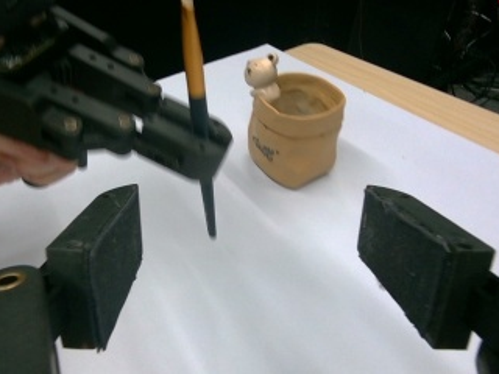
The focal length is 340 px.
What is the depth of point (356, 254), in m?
0.252
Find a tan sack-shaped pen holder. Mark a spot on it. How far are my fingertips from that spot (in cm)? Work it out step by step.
Where the fingertips would meet: at (249, 206), depth ≈ 11.2 cm
Tan sack-shaped pen holder: at (295, 125), depth ≈ 25.7 cm
Ahead = object depth - fingertip depth = 25.7 - 11.2 = 14.5 cm
Right of the fingertips ≈ 4.7 cm
Down from the fingertips ≈ -5.3 cm
Distance = √(ahead² + right² + down²) = √(14.5² + 4.7² + (-5.3)²) = 16.1 cm
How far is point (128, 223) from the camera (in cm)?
8.4
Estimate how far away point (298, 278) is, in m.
0.242
